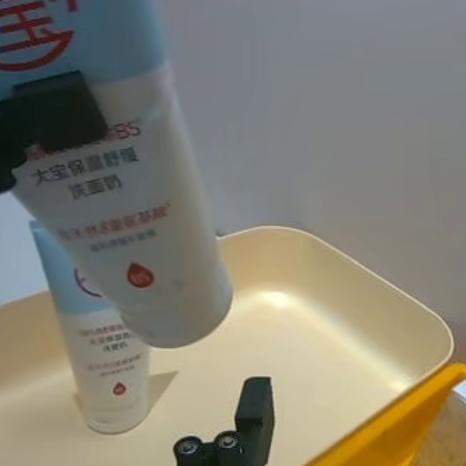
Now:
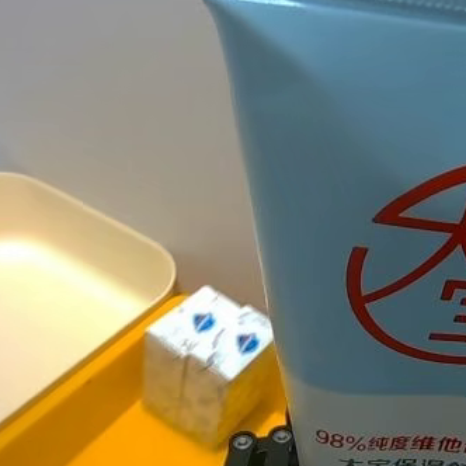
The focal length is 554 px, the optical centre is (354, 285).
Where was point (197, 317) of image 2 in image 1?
out of view
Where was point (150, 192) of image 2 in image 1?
[442, 261]
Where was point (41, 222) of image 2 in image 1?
[313, 278]
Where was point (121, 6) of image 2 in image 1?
out of view
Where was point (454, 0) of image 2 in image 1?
out of view
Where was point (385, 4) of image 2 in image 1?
out of view
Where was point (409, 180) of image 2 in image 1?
out of view
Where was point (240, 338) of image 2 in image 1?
out of view
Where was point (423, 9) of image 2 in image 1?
out of view
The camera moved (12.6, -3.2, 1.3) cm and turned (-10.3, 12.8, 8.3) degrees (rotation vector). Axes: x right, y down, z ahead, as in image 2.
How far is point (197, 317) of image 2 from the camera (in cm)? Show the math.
Match in image 1: out of view, so can't triangulate
Estimated depth ≈ 38.6 cm
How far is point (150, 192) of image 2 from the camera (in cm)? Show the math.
Match in image 1: (442, 261)
Lens distortion: small
Without the rotation = (442, 261) rotated by (10.3, -12.8, -8.3) degrees = (306, 156)
Shift in x = 306 − 150 = 156 px
Pixels from centre = 306 − 354 = -48 px
Depth = (focal length × move right − pixels from centre × move ahead) / shift = (554 × 12.6 − (-48) × 1.3) / 156 = (6980.4 − (-62.4)) / 156 = 7042.8 / 156 = 45.1 cm
